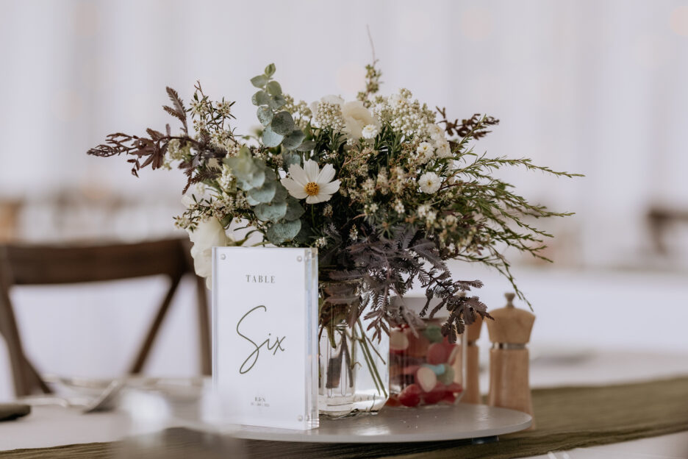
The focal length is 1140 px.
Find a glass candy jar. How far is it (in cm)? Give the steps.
Pixel: (425, 363)
Edge pixels: (420, 298), (428, 404)
Size in the image = √((428 − 420)² + (404 − 298)²) = 106 px
Physical size ≈ 9.8 cm
Depth = focal length × physical size / size in the image = 1140 × 9.8 / 106 = 105.4 cm
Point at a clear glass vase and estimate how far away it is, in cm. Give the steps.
Pixel: (350, 356)
Edge pixels: (338, 282), (357, 412)
Size in the image = √((357 − 338)² + (412 − 282)²) = 131 px
Physical size ≈ 11.5 cm
Depth = focal length × physical size / size in the image = 1140 × 11.5 / 131 = 100.1 cm
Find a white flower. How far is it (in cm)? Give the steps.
Pixel: (206, 245)
Edge pixels: (206, 285), (211, 217)
Size in the image = √((211 − 206)² + (285 − 217)²) = 68 px
Physical size ≈ 6.0 cm
Depth = focal length × physical size / size in the image = 1140 × 6.0 / 68 = 100.6 cm
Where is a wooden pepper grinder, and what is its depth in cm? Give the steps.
Pixel: (509, 357)
Edge pixels: (509, 293), (512, 409)
Size in the image = √((512 − 509)² + (409 − 293)²) = 116 px
Physical size ≈ 11.0 cm
Depth = focal length × physical size / size in the image = 1140 × 11.0 / 116 = 108.1 cm
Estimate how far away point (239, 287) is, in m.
0.989
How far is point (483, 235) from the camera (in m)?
0.959
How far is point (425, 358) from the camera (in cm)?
104.4
